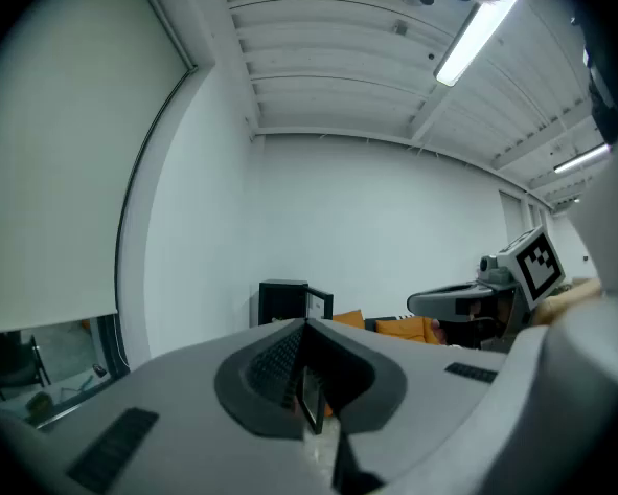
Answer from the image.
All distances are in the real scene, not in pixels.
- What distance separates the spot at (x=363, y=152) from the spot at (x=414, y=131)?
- 70 centimetres.
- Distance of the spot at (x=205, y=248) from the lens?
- 99 centimetres.
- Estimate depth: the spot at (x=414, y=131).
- 142 centimetres.
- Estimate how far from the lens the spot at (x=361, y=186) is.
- 166 centimetres.
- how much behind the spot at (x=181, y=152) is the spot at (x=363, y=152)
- 107 centimetres.
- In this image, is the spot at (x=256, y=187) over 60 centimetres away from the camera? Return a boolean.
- True
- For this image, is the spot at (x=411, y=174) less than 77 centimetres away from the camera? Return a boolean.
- False
